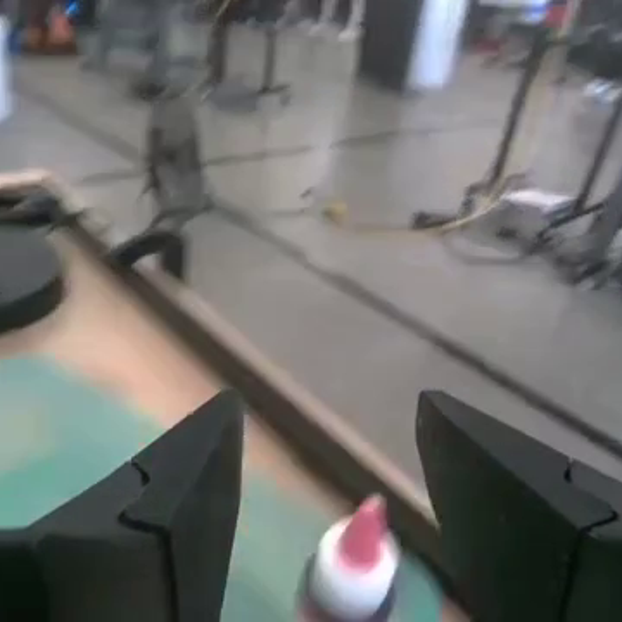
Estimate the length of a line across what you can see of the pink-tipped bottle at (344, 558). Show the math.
Actual size ≈ 3.0 cm
Endpoints: (310, 558), (398, 558)
Apparent size = 398 − 310 = 88 px
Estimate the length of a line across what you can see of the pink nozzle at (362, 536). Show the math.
Actual size ≈ 2.4 cm
Endpoints: (355, 567), (373, 496)
Apparent size = √((373 − 355)² + (567 − 496)²) = 73 px
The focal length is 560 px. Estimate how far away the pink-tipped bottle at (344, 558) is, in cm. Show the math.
Depth = focal length × actual size / apparent size = 560 × 3.0 / 88 = 19.1 cm
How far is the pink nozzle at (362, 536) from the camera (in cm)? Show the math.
Depth = focal length × actual size / apparent size = 560 × 2.4 / 73 = 18.4 cm
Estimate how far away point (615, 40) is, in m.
2.46
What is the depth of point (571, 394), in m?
1.82
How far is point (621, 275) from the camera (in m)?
2.56
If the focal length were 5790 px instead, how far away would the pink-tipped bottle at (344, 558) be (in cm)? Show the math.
Depth = focal length × actual size / apparent size = 5790 × 3.0 / 88 = 197.4 cm
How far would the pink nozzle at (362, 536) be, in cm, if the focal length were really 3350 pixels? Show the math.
Depth = focal length × actual size / apparent size = 3350 × 2.4 / 73 = 110.1 cm
